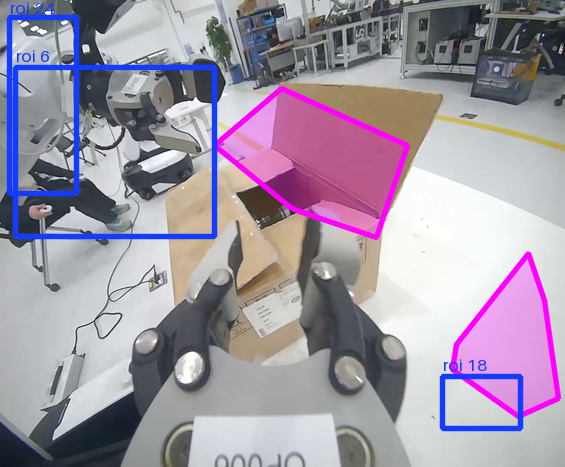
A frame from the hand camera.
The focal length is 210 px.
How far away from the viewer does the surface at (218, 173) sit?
around 0.38 m

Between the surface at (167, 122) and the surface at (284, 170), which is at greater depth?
the surface at (284, 170)

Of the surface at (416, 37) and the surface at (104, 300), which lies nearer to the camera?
the surface at (104, 300)

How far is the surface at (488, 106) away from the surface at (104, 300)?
around 3.61 m

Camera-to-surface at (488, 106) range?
around 1.82 m

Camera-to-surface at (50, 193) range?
around 1.48 m

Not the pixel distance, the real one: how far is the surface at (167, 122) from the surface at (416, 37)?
around 3.97 m

